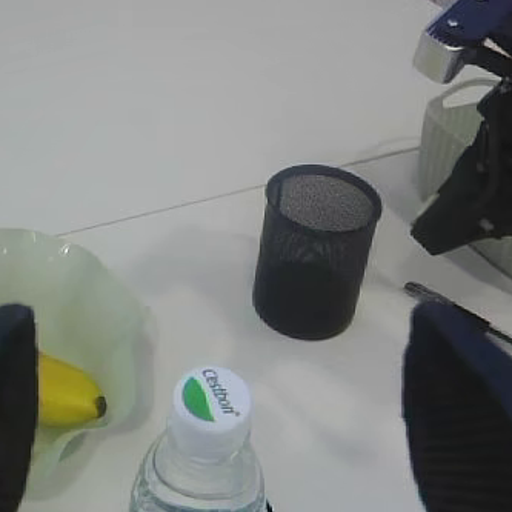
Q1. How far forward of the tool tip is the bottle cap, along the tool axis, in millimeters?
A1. About 138 millimetres.

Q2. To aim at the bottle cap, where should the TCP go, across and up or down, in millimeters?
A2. Left: 2 millimetres, then down: 119 millimetres.

